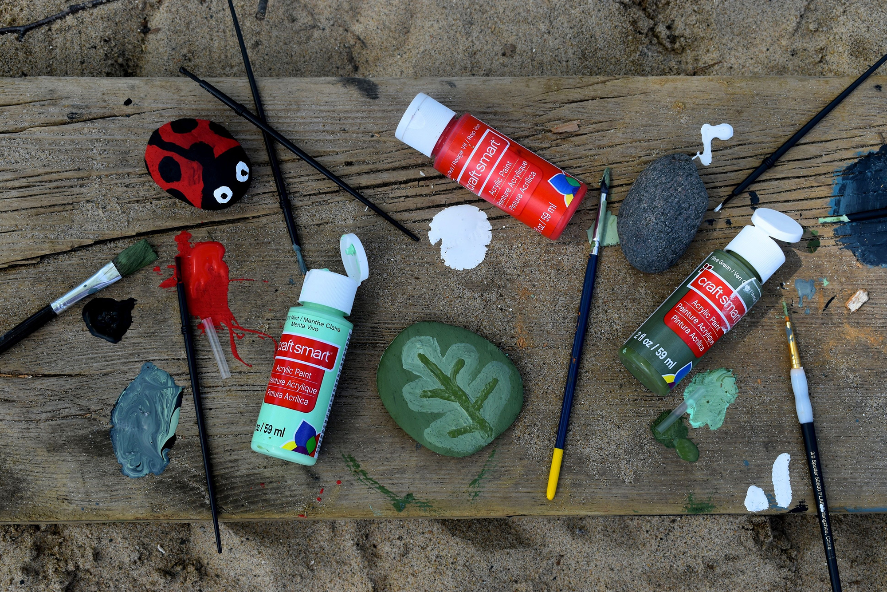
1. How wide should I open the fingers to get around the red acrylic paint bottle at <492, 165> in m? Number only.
0.036
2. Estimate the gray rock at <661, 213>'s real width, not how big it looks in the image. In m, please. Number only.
0.043
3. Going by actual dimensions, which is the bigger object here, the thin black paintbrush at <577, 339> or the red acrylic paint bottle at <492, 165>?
thin black paintbrush
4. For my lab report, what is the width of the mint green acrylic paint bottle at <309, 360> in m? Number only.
0.035
